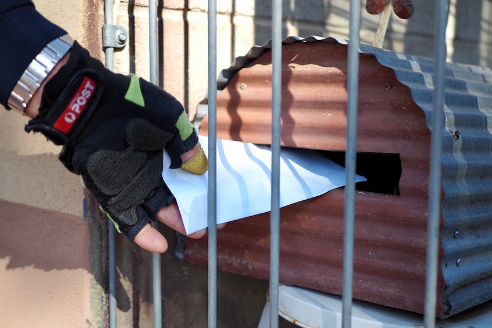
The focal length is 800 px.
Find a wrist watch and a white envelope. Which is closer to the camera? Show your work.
Wrist watch: pixel (38, 72), depth ~ 68.4 cm
White envelope: pixel (249, 182), depth ~ 78.5 cm
Compare the depths: 68.4 < 78.5
Answer: wrist watch
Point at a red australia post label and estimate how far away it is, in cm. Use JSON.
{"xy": [76, 105], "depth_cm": 68.3}
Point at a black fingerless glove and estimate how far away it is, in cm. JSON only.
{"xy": [115, 136], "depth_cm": 69.4}
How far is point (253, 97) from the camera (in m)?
0.853
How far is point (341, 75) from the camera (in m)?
0.785
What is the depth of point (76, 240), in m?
0.903
